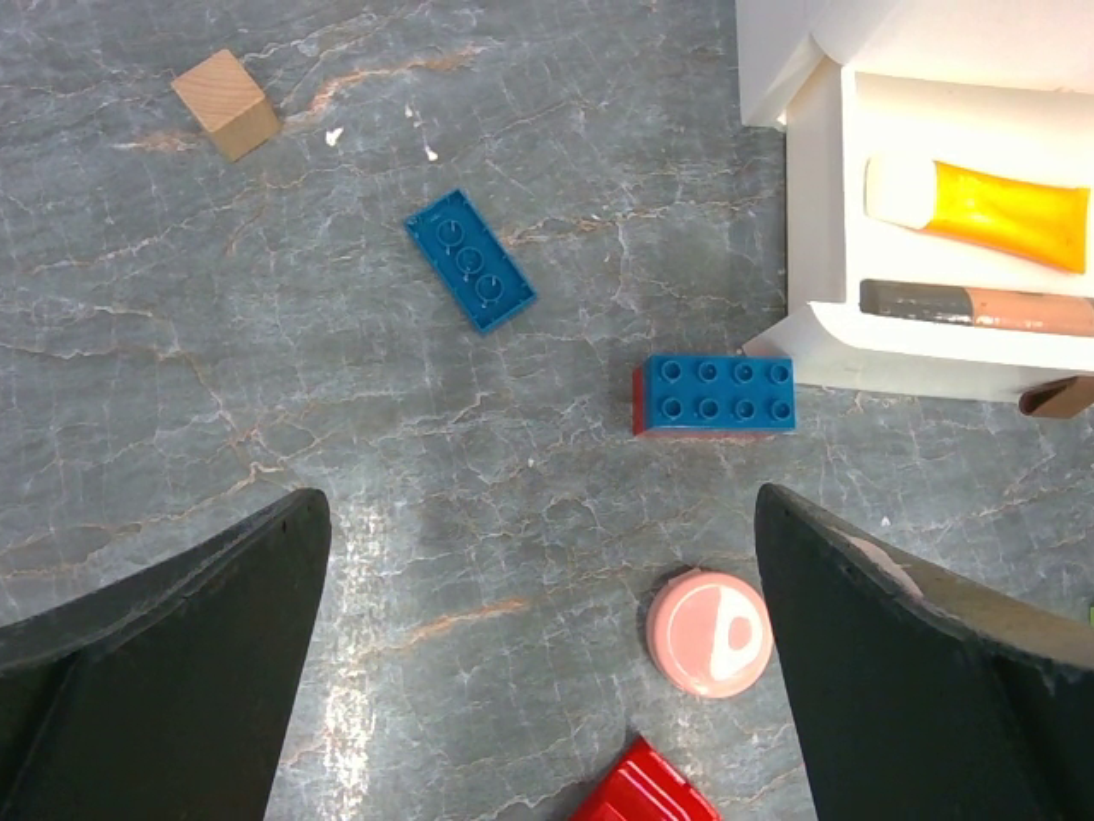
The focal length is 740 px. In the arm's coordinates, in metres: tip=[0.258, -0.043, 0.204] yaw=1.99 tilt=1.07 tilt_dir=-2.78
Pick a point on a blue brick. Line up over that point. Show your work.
Blue brick: pixel (479, 272)
Spot straight below the gripper: (502, 529)
Offset right in the image ≈ -0.011 m
Offset up in the image ≈ 0.120 m
Image right, in the arm's axes = (cos(yaw), sin(yaw)) = (cos(1.99), sin(1.99)) = (-0.407, 0.913)
Image up, in the arm's axes = (-sin(yaw), cos(yaw)) = (-0.913, -0.407)
Move = offset right × image right + offset up × image up = -0.011 × (-0.407, 0.913) + 0.120 × (-0.913, -0.407) = (-0.105, -0.059) m
New position = tip + move = (0.258, -0.043) + (-0.105, -0.059) = (0.153, -0.102) m
Distance to move = √((-0.105)² + (-0.059)²) = 0.120 m
Lined up before the move (within 0.02 m)? 0.120 ≥ 0.02, so no
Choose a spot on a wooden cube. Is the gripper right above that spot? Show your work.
Wooden cube: pixel (217, 89)
Spot straight below the gripper: (502, 529)
Offset right in the image ≈ -0.128 m
Offset up in the image ≈ 0.190 m
Image right, in the arm's axes = (cos(yaw), sin(yaw)) = (cos(1.99), sin(1.99)) = (-0.407, 0.913)
Image up, in the arm's axes = (-sin(yaw), cos(yaw)) = (-0.913, -0.407)
Move = offset right × image right + offset up × image up = -0.128 × (-0.407, 0.913) + 0.190 × (-0.913, -0.407) = (-0.121, -0.194) m
New position = tip + move = (0.258, -0.043) + (-0.121, -0.194) = (0.137, -0.237) m
Distance to move = √((-0.121)² + (-0.194)²) = 0.229 m
Lined up (within 0.02 m)? 0.229 ≥ 0.02, so no
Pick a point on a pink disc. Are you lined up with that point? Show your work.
Pink disc: pixel (710, 633)
Spot straight below the gripper: (502, 529)
Offset right in the image ≈ 0.091 m
Offset up in the image ≈ -0.047 m
Image right, in the arm's axes = (cos(yaw), sin(yaw)) = (cos(1.99), sin(1.99)) = (-0.407, 0.913)
Image up, in the arm's axes = (-sin(yaw), cos(yaw)) = (-0.913, -0.407)
Move = offset right × image right + offset up × image up = 0.091 × (-0.407, 0.913) + (-0.047) × (-0.913, -0.407) = (0.006, 0.102) m
New position = tip + move = (0.258, -0.043) + (0.006, 0.102) = (0.264, 0.059) m
Distance to move = √(0.006² + 0.102²) = 0.102 m
Lined up (within 0.02 m)? 0.102 ≥ 0.02, so no
